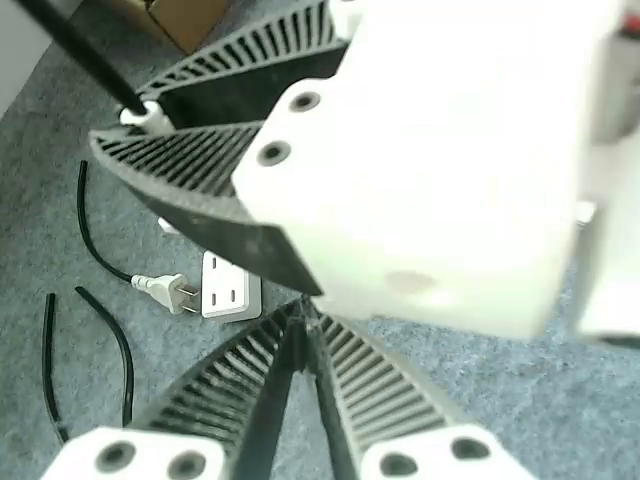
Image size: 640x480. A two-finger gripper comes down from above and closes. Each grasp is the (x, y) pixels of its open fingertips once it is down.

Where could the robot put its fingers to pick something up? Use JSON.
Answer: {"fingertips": [[124, 300], [141, 259]]}

